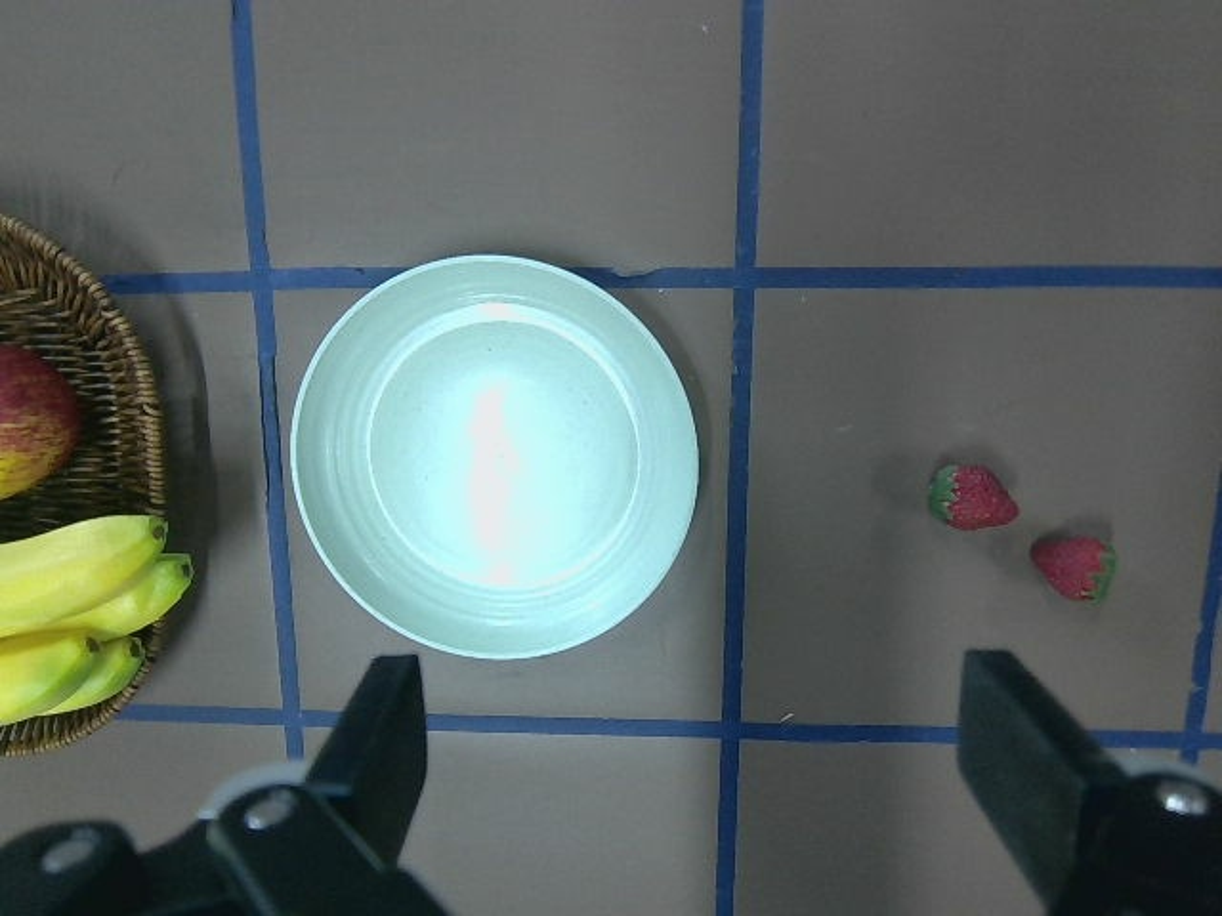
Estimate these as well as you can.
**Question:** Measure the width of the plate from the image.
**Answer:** 0.195 meters

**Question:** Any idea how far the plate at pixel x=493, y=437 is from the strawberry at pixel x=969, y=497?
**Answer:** 0.228 meters

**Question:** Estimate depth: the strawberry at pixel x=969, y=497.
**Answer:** 0.414 meters

